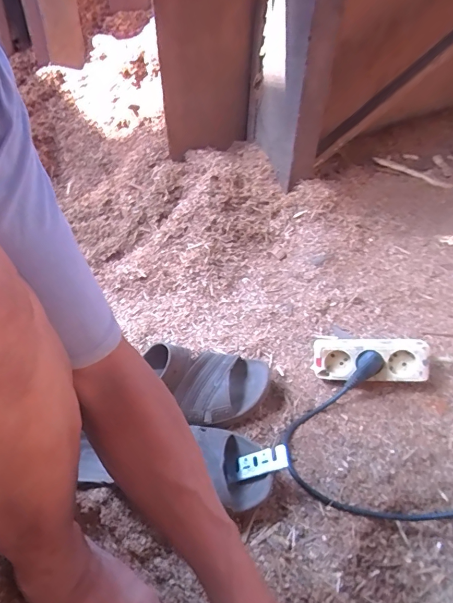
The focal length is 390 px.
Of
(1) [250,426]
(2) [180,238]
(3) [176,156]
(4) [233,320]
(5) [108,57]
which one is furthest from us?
(5) [108,57]

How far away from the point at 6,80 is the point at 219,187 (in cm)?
63.2

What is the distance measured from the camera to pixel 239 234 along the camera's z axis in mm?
806

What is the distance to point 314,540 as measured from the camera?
0.431 m

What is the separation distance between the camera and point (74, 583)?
0.353 meters

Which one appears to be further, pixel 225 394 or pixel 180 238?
pixel 180 238

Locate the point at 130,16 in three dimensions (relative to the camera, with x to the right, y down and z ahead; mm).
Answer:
(-251, -738, 1091)

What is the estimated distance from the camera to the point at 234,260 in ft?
2.581

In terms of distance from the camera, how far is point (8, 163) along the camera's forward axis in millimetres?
222

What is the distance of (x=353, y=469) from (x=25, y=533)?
1.268 feet

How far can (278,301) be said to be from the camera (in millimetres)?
724

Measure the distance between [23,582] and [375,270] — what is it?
0.702 m

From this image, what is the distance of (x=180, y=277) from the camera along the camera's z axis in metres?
0.776

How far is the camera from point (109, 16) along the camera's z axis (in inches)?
42.26

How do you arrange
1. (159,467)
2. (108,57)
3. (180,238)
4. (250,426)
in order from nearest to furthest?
1. (159,467)
2. (250,426)
3. (180,238)
4. (108,57)

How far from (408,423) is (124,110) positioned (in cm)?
97.3

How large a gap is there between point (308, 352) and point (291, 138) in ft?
1.447

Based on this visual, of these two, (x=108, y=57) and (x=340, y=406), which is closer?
(x=340, y=406)

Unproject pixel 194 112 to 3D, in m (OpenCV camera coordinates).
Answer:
(-0.069, -0.407, 0.894)

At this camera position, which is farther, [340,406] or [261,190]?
[261,190]

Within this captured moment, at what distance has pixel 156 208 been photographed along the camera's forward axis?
0.894 m

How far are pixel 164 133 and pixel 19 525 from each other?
86.1cm

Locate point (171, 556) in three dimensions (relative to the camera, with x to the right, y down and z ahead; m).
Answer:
(-0.063, 0.292, 0.427)
